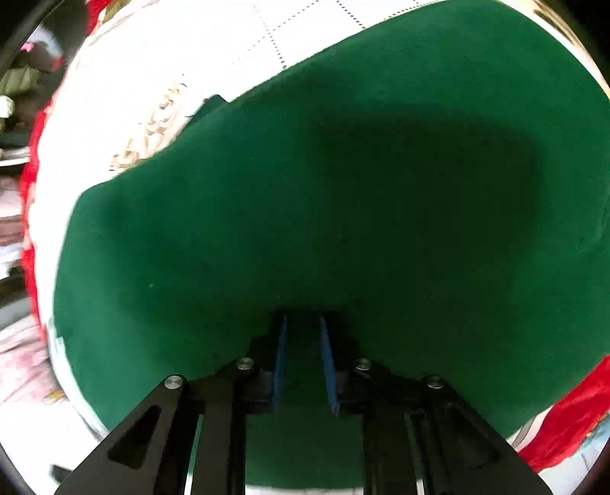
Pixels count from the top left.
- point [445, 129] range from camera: 91 millimetres
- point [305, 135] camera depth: 101 millimetres
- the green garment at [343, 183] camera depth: 104 millimetres
